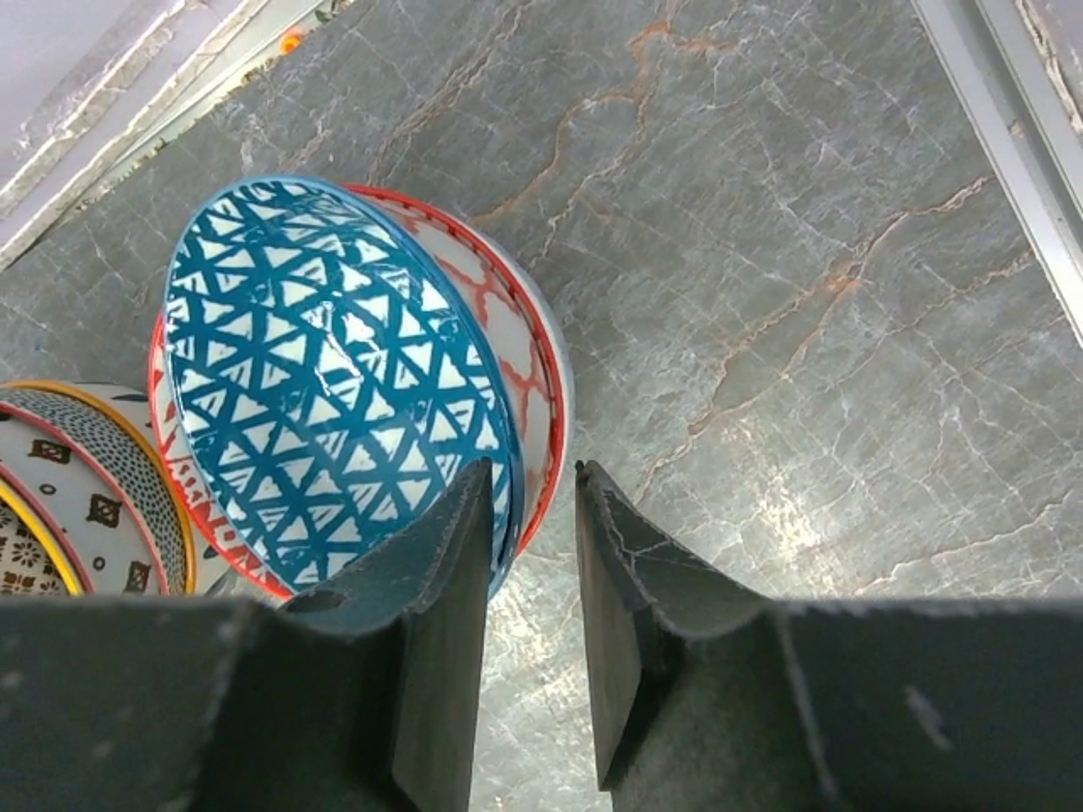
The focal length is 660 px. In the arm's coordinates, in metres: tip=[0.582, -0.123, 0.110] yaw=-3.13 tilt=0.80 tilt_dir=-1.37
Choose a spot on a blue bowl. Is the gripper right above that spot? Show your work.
Blue bowl: pixel (330, 373)
Spot straight below the gripper: (544, 470)
Error right in the image ≈ -0.070 m
Error up in the image ≈ 0.022 m
Image right, in the arm's axes = (cos(yaw), sin(yaw)) = (cos(-3.13), sin(-3.13)) = (-1.000, -0.012)
Image up, in the arm's axes = (-sin(yaw), cos(yaw)) = (0.012, -1.000)
Move = error right · image right + error up · image up = -0.070 · (-1.000, -0.012) + 0.022 · (0.012, -1.000) = (0.070, -0.021) m
Target = tip + move = (0.582, -0.123) + (0.070, -0.021) = (0.652, -0.144) m
Distance to move = √(0.070² + (-0.021)²) = 0.073 m
Lined up (within 0.02 m)? 0.073 ≥ 0.02, so no
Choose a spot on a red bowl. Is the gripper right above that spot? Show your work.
Red bowl: pixel (533, 364)
Spot straight below the gripper: (544, 470)
Error right in the image ≈ -0.003 m
Error up in the image ≈ 0.026 m
Image right, in the arm's axes = (cos(yaw), sin(yaw)) = (cos(-3.13), sin(-3.13)) = (-1.000, -0.012)
Image up, in the arm's axes = (-sin(yaw), cos(yaw)) = (0.012, -1.000)
Move = error right · image right + error up · image up = -0.003 · (-1.000, -0.012) + 0.026 · (0.012, -1.000) = (0.003, -0.026) m
Target = tip + move = (0.582, -0.123) + (0.003, -0.026) = (0.585, -0.149) m
Distance to move = √(0.003² + (-0.026)²) = 0.026 m
Lined up (within 0.02 m)? 0.026 ≥ 0.02, so no
